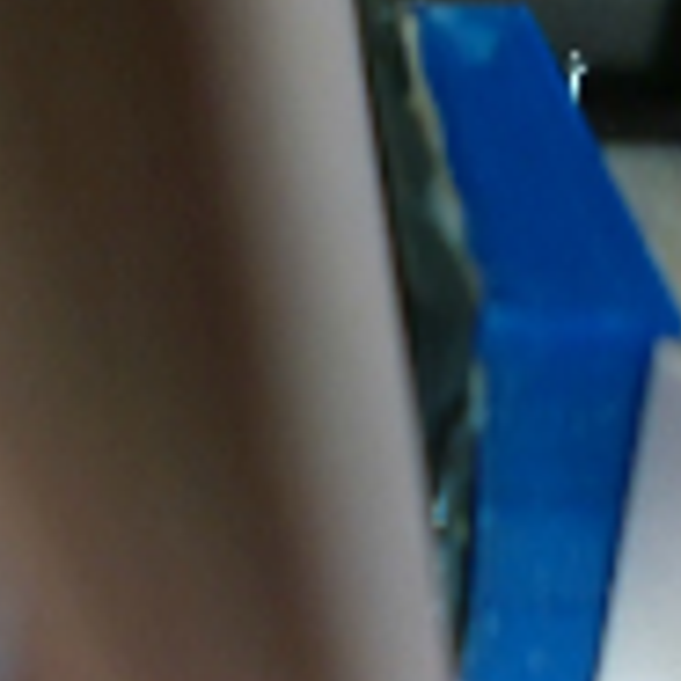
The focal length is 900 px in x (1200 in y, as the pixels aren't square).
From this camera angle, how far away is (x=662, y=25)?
0.584 metres

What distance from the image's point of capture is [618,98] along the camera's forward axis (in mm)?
595

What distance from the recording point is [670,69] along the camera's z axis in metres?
0.591

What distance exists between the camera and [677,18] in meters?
0.583

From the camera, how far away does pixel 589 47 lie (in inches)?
23.04
